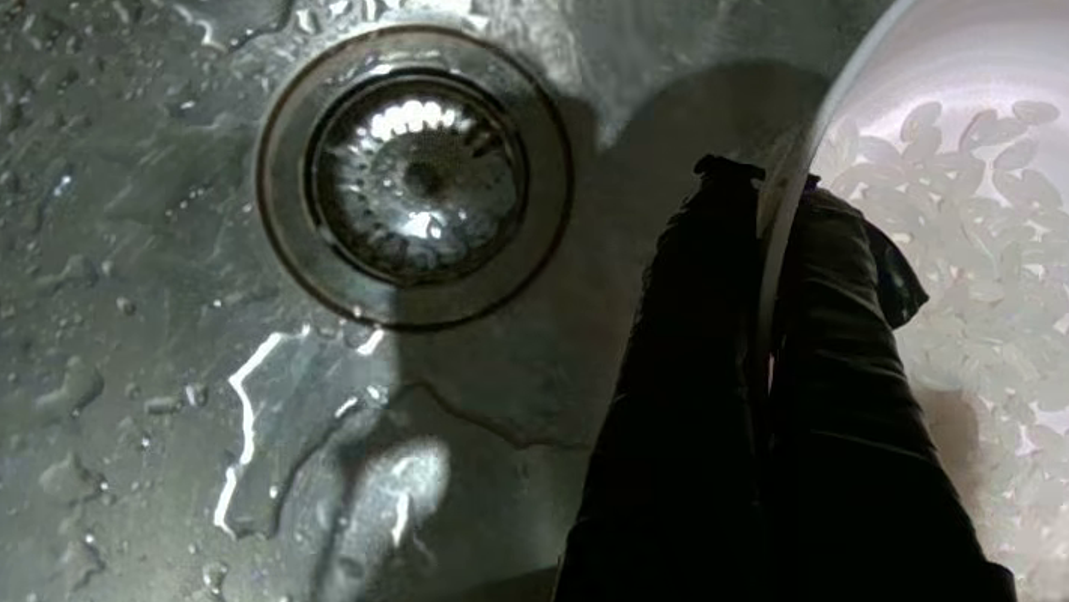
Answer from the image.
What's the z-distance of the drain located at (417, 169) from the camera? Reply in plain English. The range from the camera to the drain located at (417, 169) is 0.384 m.
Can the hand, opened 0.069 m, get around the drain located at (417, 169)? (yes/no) no
